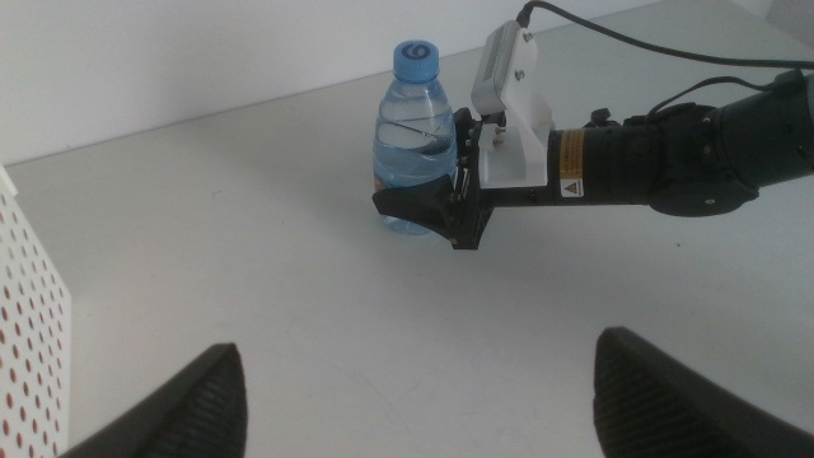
- How far is the bottle from the fingertips along the camera's axes (x right, y down, z forward)? Express x, y, z in inches as the signed offset from the fingertips to it.
= (0.0, -3.6, 11.4)
